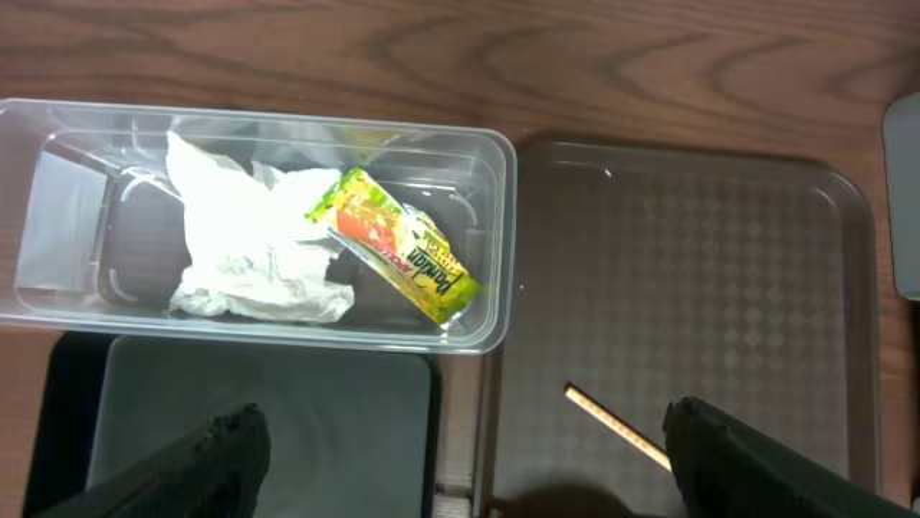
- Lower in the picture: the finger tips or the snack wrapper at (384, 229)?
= the finger tips
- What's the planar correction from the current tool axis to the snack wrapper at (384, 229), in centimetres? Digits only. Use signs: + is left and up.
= (5.9, -6.3)
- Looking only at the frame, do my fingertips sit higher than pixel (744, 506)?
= yes
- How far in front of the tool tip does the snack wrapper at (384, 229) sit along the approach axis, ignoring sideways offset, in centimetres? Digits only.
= 25.6
